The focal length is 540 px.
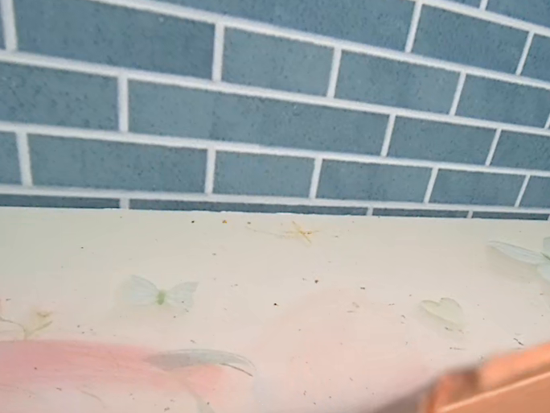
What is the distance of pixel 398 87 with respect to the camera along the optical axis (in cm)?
49.1

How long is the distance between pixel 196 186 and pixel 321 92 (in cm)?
12.4

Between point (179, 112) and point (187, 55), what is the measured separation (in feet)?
0.123

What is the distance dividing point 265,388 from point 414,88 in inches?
12.24

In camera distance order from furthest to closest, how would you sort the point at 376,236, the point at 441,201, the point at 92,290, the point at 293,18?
the point at 441,201, the point at 376,236, the point at 293,18, the point at 92,290

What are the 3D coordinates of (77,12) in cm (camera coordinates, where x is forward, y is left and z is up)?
(40.6, 11.8, 10.8)

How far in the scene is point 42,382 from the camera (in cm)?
27.1

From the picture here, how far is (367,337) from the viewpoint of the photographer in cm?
33.6

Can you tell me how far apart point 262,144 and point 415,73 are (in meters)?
0.146

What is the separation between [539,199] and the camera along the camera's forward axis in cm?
60.0

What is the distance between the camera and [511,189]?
22.85 inches

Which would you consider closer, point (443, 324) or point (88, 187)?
point (443, 324)

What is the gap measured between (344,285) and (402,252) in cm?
9.0

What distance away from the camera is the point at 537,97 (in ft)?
1.774

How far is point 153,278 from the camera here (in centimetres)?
36.7

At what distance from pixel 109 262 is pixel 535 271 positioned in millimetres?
355

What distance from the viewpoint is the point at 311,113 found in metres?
0.477

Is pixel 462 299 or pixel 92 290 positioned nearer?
pixel 92 290

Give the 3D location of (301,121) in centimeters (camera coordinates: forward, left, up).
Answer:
(47.7, -2.6, 6.2)

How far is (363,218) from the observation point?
1.657ft

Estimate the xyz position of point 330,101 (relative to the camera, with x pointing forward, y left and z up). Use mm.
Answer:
(477, -50, 77)

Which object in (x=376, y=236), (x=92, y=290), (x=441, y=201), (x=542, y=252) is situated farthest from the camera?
(x=441, y=201)
